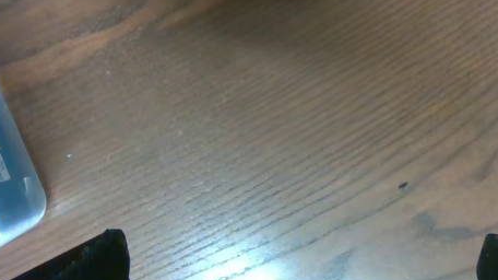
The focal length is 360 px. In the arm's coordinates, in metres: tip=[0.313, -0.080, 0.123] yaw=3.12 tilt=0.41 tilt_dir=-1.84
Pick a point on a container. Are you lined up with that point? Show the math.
Container: pixel (1, 197)
Going straight down, the gripper lands at: (280, 178)
Gap right in the image ≈ -0.149 m
Gap up in the image ≈ -0.005 m
Image right, in the arm's axes = (cos(yaw), sin(yaw)) = (cos(3.12), sin(3.12)) = (-1.000, 0.022)
Image up, in the arm's axes = (-sin(yaw), cos(yaw)) = (-0.022, -1.000)
Move = gap right × image right + gap up × image up = -0.149 × (-1.000, 0.022) + (-0.005) × (-0.022, -1.000) = (0.149, 0.002) m
Goal = tip + move = (0.313, -0.080) + (0.149, 0.002) = (0.462, -0.078) m
Distance to move = √(0.149² + 0.002²) = 0.149 m
Lined up (within 0.02 m)? 0.149 ≥ 0.02, so no
